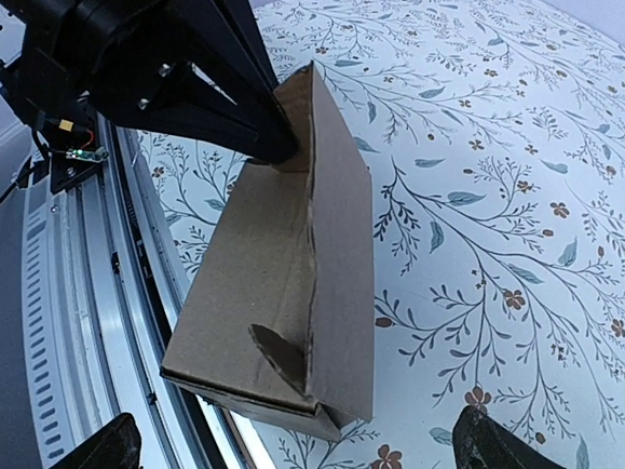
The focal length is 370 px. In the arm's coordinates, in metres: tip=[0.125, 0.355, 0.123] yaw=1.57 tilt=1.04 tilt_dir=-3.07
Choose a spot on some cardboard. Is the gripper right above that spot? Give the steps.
Cardboard: at (272, 340)
Spot straight below the gripper: (323, 451)
Error right in the picture ≈ -0.008 m
Error up in the picture ≈ 0.031 m
Picture right, in the arm's axes = (cos(yaw), sin(yaw)) = (cos(1.57), sin(1.57)) = (0.001, 1.000)
Picture up, in the arm's axes = (-sin(yaw), cos(yaw)) = (-1.000, 0.001)
Move = error right × picture right + error up × picture up = -0.008 × (0.001, 1.000) + 0.031 × (-1.000, 0.001) = (-0.031, -0.008) m
Goal = tip + move = (0.125, 0.355) + (-0.031, -0.008) = (0.094, 0.347) m
Distance to move = √((-0.031)² + (-0.008)²) = 0.032 m
Lined up (within 0.02 m)? 0.032 ≥ 0.02, so no
